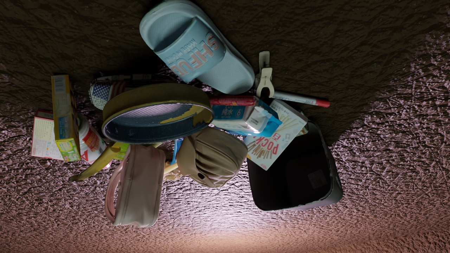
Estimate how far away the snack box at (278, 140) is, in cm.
71.2
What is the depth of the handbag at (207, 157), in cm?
74.5
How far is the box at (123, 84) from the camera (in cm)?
59.4
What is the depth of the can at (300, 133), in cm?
75.2
